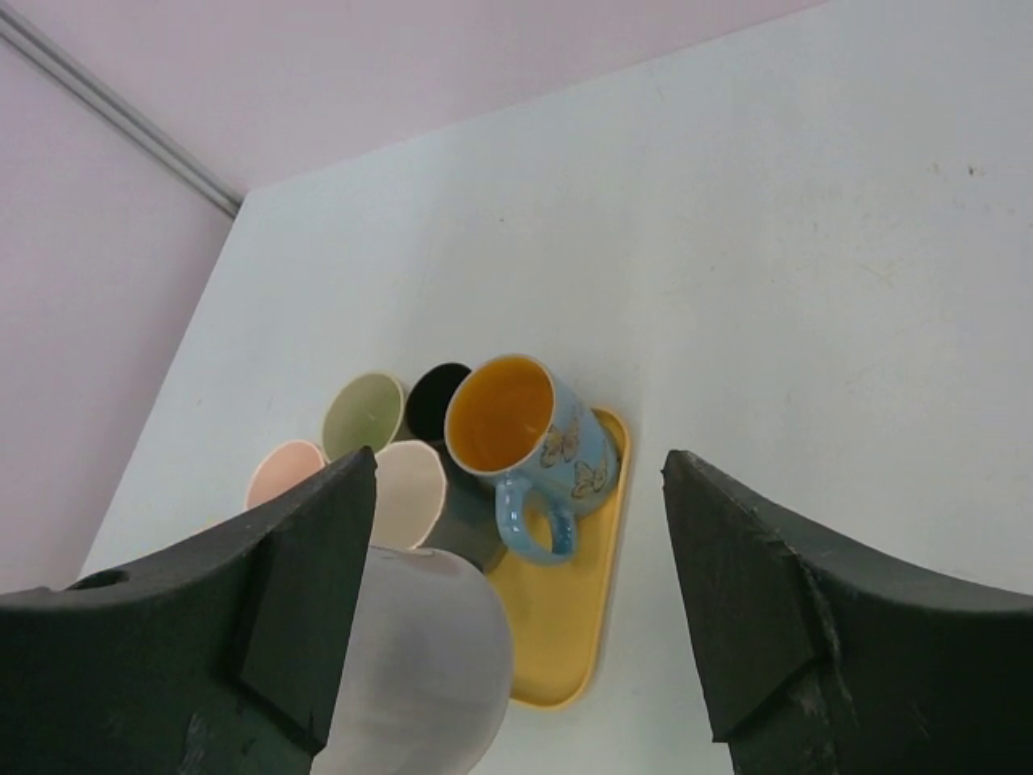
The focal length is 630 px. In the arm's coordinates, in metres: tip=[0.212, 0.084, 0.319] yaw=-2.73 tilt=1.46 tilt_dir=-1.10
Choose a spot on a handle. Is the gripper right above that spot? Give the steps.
Handle: pixel (510, 488)
Where the gripper would land: (765, 654)
Error right in the image ≈ -0.115 m
Error up in the image ≈ 0.092 m
Image right, in the arm's axes = (cos(yaw), sin(yaw)) = (cos(-2.73), sin(-2.73)) = (-0.916, -0.400)
Image up, in the arm's axes = (-sin(yaw), cos(yaw)) = (0.400, -0.916)
Move = error right × image right + error up × image up = -0.115 × (-0.916, -0.400) + 0.092 × (0.400, -0.916) = (0.142, -0.038) m
Goal = tip + move = (0.212, 0.084) + (0.142, -0.038) = (0.354, 0.046) m
Length of the move = √(0.142² + (-0.038)²) = 0.147 m
Lined up (within 0.02 m)? 0.147 ≥ 0.02, so no
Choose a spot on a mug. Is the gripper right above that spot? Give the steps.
Mug: pixel (522, 431)
Where the gripper would land: (765, 654)
Error right in the image ≈ -0.139 m
Error up in the image ≈ 0.167 m
Image right, in the arm's axes = (cos(yaw), sin(yaw)) = (cos(-2.73), sin(-2.73)) = (-0.916, -0.400)
Image up, in the arm's axes = (-sin(yaw), cos(yaw)) = (0.400, -0.916)
Move = error right × image right + error up × image up = -0.139 × (-0.916, -0.400) + 0.167 × (0.400, -0.916) = (0.194, -0.097) m
Goal = tip + move = (0.212, 0.084) + (0.194, -0.097) = (0.406, -0.013) m
Length of the move = √(0.194² + (-0.097)²) = 0.217 m
Lined up (within 0.02 m)? 0.217 ≥ 0.02, so no
